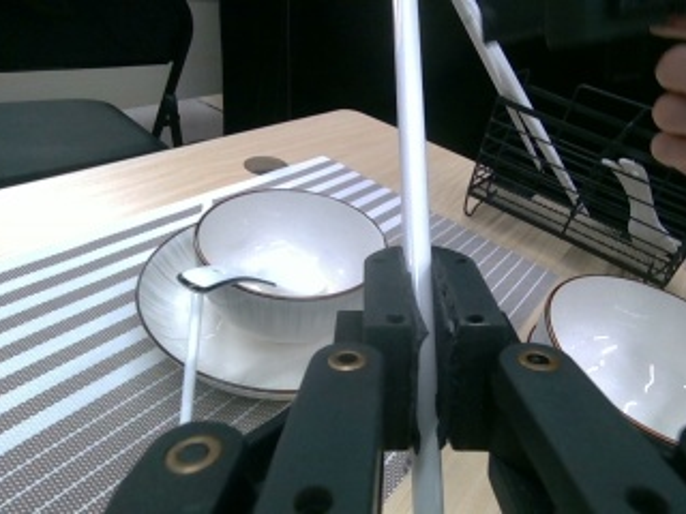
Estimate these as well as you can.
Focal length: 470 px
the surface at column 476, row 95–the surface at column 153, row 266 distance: 93.2 centimeters
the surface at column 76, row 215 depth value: 39.2 centimeters
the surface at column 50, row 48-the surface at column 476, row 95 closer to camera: the surface at column 50, row 48
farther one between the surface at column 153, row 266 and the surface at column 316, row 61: the surface at column 316, row 61
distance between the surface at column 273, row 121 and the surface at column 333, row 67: 31.5 centimeters
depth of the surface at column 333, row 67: 141.6 centimeters
